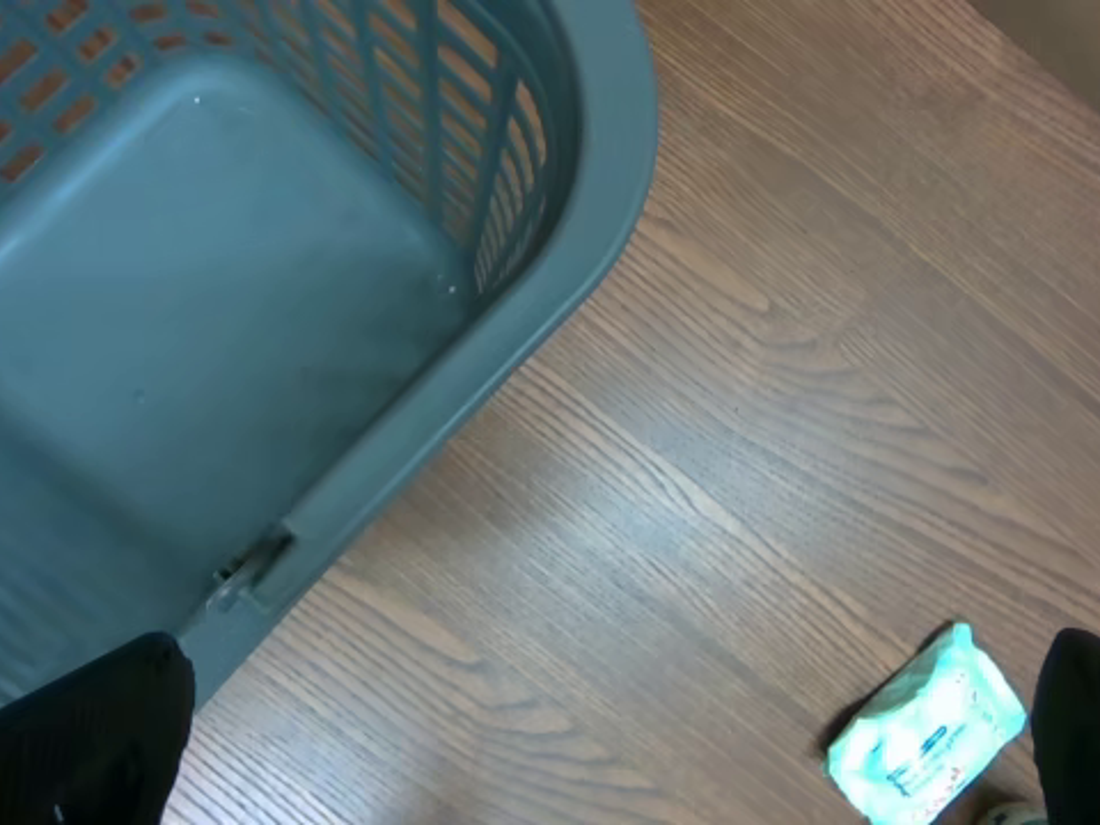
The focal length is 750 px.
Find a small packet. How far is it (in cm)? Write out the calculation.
Position in the image: (922, 741)
Edge pixels: (885, 688), (970, 777)
Size in the image = sqrt((970 - 885)^2 + (777 - 688)^2) = 123 px
Physical size ≈ 7.2 cm
Depth = focal length * physical size / size in the image = 750 * 7.2 / 123 = 43.9 cm
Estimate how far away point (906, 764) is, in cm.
44.3
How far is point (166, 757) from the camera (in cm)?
8.7
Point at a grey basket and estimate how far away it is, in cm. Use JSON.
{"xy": [241, 216], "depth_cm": 43.5}
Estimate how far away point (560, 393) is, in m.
0.458
